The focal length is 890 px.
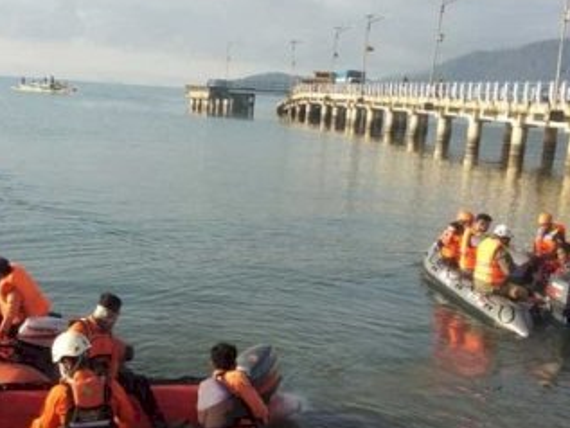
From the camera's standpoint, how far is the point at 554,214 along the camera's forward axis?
3165 cm

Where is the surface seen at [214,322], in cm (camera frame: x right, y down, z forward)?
(-122, 189, 1533)

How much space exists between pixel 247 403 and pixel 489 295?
9.28m

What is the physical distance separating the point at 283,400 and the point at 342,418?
882mm

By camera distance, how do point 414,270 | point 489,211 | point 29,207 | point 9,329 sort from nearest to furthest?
point 9,329
point 414,270
point 29,207
point 489,211

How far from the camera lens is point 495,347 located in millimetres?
14981

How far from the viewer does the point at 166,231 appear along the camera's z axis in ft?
78.6

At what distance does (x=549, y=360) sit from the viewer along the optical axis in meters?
14.5

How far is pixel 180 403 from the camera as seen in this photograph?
9.54m

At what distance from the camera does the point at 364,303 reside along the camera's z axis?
17.6 metres

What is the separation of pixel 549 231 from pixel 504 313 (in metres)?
2.74

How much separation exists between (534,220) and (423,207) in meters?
3.84

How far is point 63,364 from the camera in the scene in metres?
7.24

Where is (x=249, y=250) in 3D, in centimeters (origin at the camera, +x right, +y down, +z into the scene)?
(-90, 91, 2201)

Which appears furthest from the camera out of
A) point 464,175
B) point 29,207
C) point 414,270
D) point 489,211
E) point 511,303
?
point 464,175

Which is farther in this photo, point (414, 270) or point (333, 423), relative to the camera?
point (414, 270)

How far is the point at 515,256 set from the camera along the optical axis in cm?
1837

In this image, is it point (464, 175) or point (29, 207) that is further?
point (464, 175)

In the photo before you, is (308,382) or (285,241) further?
(285,241)

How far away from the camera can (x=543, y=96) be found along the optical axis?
4575 centimetres

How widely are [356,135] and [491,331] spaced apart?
59383 mm

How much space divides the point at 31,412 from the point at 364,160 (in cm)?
4240

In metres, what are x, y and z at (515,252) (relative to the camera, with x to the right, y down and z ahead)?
(4.64, 0.79, 18.61)
